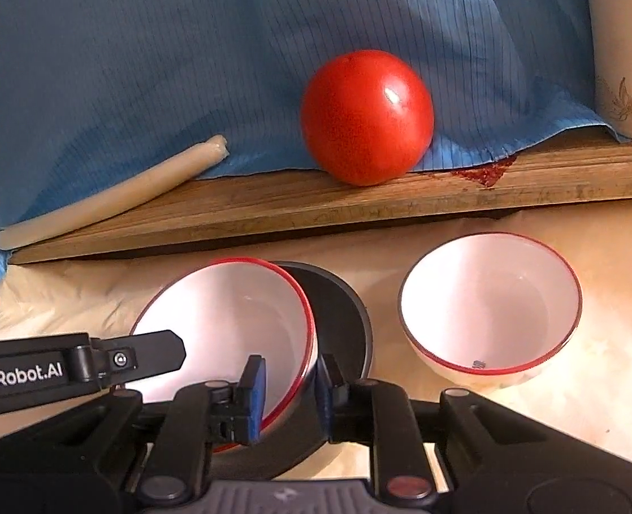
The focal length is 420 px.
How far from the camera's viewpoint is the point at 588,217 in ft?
0.668

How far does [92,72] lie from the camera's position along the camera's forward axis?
0.834 ft

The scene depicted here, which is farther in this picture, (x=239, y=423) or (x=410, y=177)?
(x=410, y=177)

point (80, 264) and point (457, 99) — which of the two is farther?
point (80, 264)

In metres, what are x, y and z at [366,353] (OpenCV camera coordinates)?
(0.018, 0.034, 0.146)

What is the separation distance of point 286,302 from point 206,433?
0.090m

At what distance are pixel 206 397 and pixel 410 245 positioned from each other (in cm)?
19.1

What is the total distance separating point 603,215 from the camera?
0.197 m

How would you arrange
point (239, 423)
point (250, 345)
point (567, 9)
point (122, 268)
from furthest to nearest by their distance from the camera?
point (122, 268), point (567, 9), point (250, 345), point (239, 423)

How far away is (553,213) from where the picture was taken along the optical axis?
0.720 ft

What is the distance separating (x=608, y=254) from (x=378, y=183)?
0.142 meters

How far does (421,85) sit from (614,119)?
0.393ft

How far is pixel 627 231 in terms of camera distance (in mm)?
188

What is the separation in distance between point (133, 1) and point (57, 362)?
0.799 feet

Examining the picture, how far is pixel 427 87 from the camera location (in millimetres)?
229

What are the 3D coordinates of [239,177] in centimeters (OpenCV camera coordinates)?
(-5.1, -5.3, 27.4)

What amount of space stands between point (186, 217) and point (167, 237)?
0.019 m

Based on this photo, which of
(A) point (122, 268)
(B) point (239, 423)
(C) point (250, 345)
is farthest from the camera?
(A) point (122, 268)

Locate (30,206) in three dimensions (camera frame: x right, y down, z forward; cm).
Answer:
(-25.3, -4.7, 30.9)

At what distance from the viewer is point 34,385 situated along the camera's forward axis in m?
0.093

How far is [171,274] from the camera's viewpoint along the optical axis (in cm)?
30.9

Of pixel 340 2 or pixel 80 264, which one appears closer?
pixel 340 2

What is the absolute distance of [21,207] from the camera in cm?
30.6
